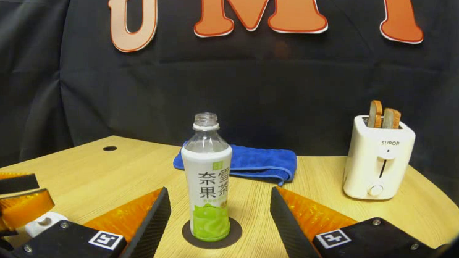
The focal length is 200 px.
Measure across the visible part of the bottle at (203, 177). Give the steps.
Actual size ≈ 4.7 cm
Opposite edges: (186, 177), (228, 177)
Apparent size = 228 − 186 = 42 px
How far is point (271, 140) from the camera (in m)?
0.530
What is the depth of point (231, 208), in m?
0.313
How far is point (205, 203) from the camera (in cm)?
21.3
